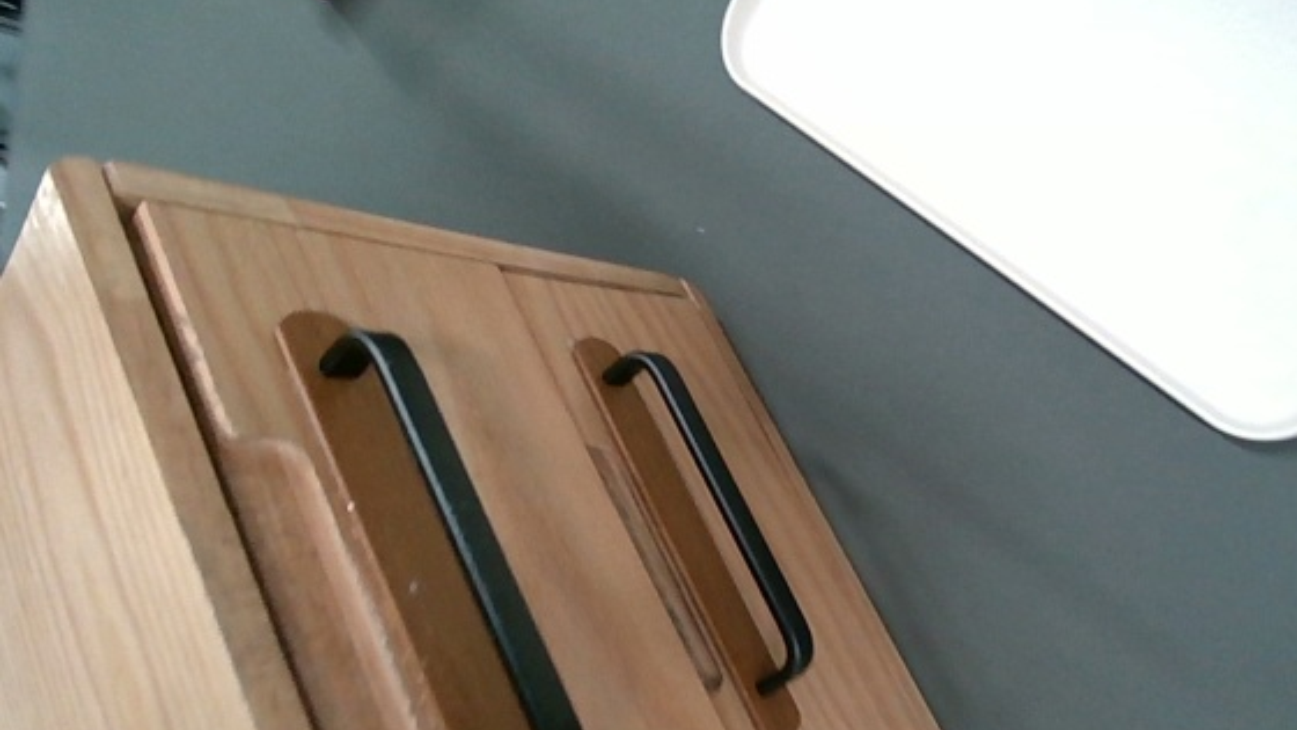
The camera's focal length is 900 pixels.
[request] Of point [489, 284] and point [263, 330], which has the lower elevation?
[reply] point [489, 284]
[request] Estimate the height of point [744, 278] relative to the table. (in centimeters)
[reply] 0.0
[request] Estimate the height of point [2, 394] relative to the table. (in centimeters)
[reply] 33.5
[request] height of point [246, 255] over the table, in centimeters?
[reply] 28.7
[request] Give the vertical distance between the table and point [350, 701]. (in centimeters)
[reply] 30.9
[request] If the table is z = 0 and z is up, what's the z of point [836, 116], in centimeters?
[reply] 0.0
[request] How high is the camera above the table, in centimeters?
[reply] 44.8
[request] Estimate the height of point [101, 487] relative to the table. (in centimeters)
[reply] 33.5
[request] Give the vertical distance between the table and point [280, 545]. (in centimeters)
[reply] 31.0
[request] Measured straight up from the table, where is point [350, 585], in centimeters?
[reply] 29.8
